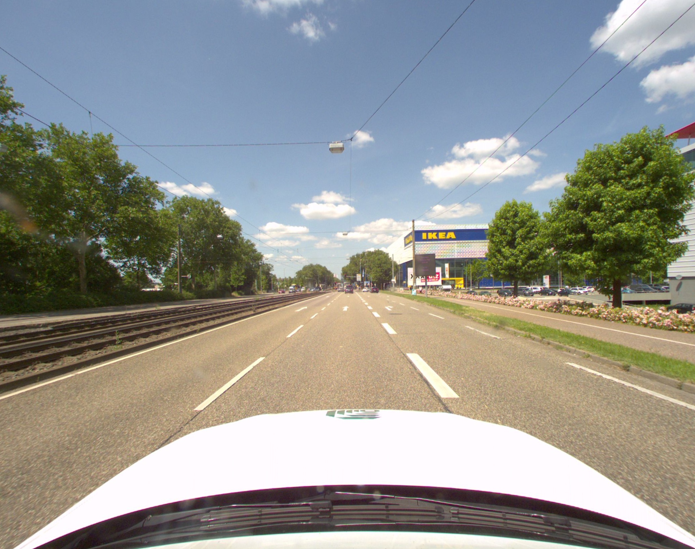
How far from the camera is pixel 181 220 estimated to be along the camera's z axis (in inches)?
1984

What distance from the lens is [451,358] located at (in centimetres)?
677

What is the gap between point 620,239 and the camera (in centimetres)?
1279

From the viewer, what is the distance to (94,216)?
27194 millimetres

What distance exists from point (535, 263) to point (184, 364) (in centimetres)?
2499

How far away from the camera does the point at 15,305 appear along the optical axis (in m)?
23.6

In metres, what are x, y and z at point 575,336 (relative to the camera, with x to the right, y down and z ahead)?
(5.92, 1.59, 8.44)

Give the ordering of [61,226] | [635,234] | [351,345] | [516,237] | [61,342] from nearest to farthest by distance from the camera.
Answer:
[351,345] < [61,342] < [635,234] < [516,237] < [61,226]

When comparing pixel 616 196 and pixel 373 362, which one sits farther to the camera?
pixel 616 196

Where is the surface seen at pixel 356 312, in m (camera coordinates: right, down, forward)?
(0.54, 2.23, 19.35)

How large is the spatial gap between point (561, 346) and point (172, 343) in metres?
10.0

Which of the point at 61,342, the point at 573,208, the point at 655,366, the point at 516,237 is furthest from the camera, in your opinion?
the point at 516,237

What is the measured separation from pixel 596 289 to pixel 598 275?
3.50 feet

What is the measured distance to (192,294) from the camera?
2065 inches

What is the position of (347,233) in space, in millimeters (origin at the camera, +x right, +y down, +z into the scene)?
(48, -5169, 42827)

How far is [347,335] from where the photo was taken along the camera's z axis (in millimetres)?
10102

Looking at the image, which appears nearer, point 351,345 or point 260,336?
point 351,345

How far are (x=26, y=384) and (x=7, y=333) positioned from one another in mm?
9189

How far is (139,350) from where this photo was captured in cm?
816

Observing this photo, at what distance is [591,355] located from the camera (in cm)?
673

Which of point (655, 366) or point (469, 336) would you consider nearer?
point (655, 366)

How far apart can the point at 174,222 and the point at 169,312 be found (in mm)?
32609

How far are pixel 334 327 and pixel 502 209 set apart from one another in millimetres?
20114
